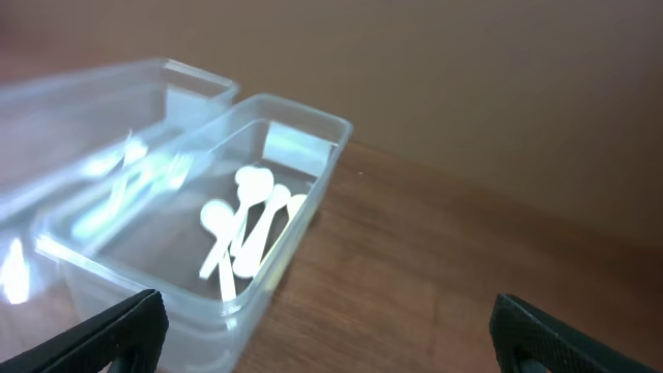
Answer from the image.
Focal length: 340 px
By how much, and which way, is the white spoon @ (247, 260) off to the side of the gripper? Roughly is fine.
left 0.08 m
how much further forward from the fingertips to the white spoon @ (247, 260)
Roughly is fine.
0.18 m
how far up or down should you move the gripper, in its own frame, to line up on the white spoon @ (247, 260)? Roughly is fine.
down 0.12 m
